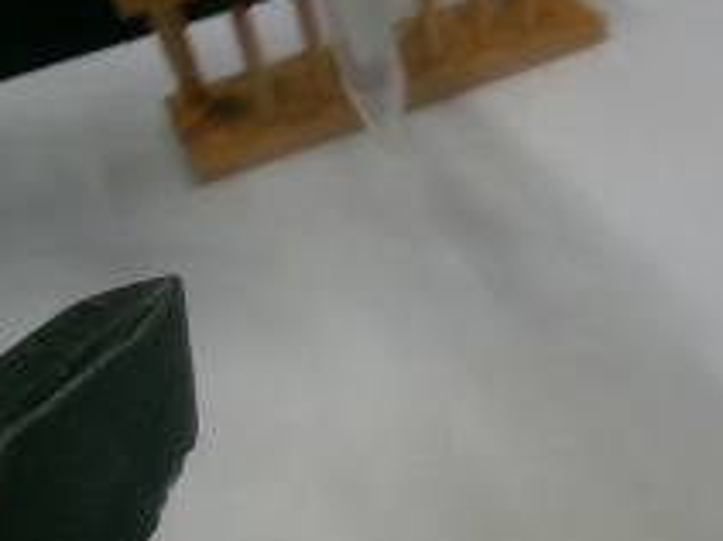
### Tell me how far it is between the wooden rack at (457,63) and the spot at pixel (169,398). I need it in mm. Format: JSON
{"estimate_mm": 339}

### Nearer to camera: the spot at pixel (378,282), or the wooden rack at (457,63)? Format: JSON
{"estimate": "spot at pixel (378,282)"}

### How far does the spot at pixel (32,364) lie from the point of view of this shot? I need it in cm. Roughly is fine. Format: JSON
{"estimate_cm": 7}

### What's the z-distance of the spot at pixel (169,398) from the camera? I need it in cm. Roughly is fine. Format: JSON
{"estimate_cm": 8}

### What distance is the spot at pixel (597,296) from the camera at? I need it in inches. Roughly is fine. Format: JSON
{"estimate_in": 11}

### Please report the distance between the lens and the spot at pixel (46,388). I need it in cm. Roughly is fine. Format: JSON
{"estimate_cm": 7}

